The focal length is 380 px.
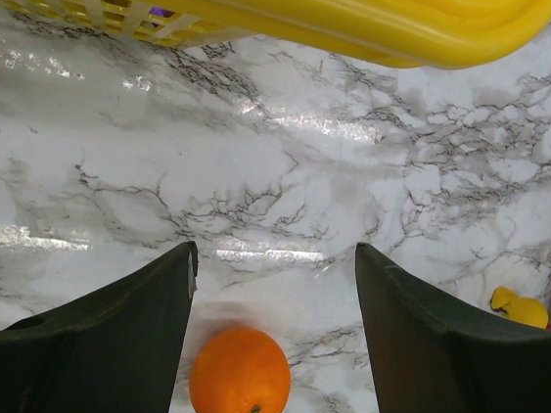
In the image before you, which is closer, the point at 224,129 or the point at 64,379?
the point at 64,379

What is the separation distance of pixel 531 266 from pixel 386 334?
44.3cm

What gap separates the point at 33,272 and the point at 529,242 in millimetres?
492

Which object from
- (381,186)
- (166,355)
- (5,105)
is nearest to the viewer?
(166,355)

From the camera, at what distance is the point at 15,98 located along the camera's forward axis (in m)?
0.240

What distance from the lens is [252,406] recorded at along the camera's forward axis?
0.870 ft

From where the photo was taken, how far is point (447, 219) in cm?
38.2

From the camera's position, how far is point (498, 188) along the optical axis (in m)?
0.398

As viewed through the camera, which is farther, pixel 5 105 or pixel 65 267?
pixel 65 267

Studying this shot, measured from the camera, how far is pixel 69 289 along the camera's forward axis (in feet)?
0.901

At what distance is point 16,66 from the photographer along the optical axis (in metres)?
0.236

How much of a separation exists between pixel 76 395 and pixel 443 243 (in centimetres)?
38.0

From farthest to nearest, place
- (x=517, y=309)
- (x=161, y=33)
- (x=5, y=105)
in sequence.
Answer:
(x=517, y=309), (x=5, y=105), (x=161, y=33)

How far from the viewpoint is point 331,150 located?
32.0 cm

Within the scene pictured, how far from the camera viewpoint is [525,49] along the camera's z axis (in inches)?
14.58

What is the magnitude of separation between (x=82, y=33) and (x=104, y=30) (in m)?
0.018

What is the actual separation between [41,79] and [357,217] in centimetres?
25.9

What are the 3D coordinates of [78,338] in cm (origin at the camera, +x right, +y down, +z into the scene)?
(-3.5, 2.3, 6.9)

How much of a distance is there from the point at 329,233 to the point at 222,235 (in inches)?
3.74

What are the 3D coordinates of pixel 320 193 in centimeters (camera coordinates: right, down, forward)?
(3.9, -1.1, 32.6)

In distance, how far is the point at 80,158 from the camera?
0.259m

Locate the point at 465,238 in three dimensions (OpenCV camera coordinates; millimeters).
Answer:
(201, 34, 396)

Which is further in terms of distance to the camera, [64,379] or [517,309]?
[517,309]
